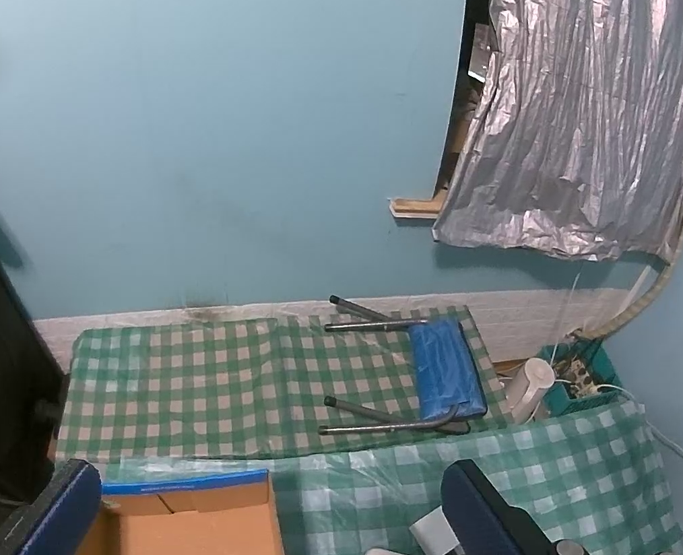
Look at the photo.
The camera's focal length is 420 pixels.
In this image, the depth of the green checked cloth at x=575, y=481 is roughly 51.0 centimetres.
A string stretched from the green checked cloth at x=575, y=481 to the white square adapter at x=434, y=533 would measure 27.1 centimetres.
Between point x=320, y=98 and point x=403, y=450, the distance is 63.7 centimetres.
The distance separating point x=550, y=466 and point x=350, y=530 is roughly 32.9 centimetres.
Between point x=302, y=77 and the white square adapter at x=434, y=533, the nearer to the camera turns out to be the white square adapter at x=434, y=533.
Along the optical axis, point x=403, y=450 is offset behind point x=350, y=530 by 9.4 centimetres.
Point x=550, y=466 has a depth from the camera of 53.0 centimetres.
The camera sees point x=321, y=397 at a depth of 95.0 centimetres.
